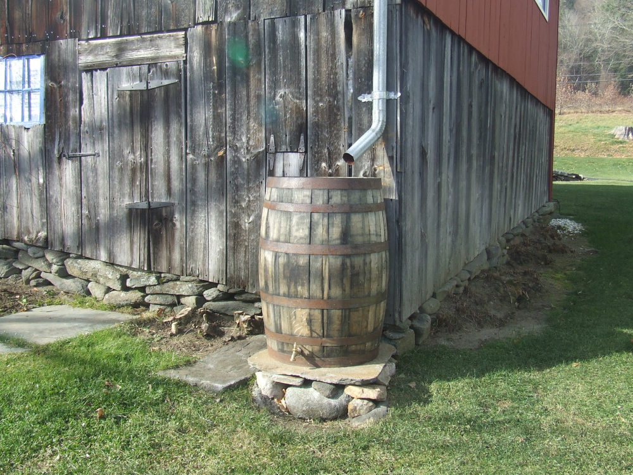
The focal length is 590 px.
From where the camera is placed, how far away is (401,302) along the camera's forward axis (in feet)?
13.7

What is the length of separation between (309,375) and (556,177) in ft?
67.2

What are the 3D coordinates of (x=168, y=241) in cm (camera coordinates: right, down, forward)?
(-124, 3, 493)

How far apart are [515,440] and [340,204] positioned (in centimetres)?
163

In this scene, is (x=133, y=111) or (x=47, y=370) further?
(x=133, y=111)

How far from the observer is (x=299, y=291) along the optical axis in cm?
351

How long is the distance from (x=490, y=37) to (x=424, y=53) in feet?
7.93

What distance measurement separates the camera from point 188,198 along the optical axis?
4.79 meters

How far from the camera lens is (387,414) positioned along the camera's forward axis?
11.3 ft

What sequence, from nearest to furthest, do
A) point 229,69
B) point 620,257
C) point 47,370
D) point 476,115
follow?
point 47,370 < point 229,69 < point 476,115 < point 620,257

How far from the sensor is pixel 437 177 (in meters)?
4.91

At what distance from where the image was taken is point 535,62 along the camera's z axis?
9711 mm

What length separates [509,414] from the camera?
3508 millimetres

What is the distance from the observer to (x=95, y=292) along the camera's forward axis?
540 centimetres

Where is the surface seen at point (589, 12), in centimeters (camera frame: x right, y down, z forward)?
(2180, -1796, 4697)

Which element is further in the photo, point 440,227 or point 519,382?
point 440,227

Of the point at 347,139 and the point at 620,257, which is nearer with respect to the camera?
the point at 347,139

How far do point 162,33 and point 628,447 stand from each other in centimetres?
430

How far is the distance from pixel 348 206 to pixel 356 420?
4.09ft

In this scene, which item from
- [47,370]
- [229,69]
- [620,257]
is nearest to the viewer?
[47,370]

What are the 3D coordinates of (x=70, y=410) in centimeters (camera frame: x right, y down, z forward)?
(-137, 96, 327)

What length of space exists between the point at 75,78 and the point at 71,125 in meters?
0.41

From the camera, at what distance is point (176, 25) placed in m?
4.66
